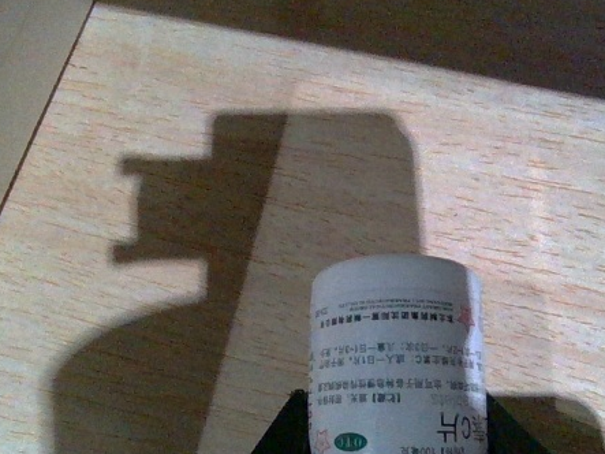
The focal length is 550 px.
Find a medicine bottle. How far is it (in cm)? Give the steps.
Position in the image: (399, 442)
Edges: (310, 436), (485, 432)
Apparent size = √((485 − 310)² + (436 − 432)²) = 175 px
True size ≈ 2.7 cm
Depth = focal length × true size ÷ apparent size = 550 × 2.7 ÷ 175 = 8.5 cm
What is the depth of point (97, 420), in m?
0.106
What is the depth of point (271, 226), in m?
0.118
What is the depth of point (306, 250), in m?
0.117
